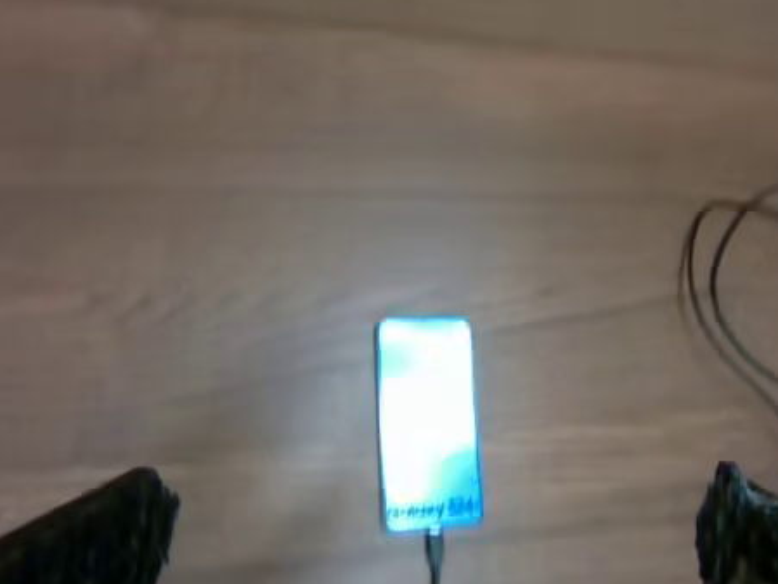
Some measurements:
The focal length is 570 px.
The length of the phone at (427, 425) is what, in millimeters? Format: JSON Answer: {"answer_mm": 159}
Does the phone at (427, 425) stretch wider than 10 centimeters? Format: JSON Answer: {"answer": false}
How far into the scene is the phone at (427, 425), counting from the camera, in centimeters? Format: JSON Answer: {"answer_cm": 43.3}
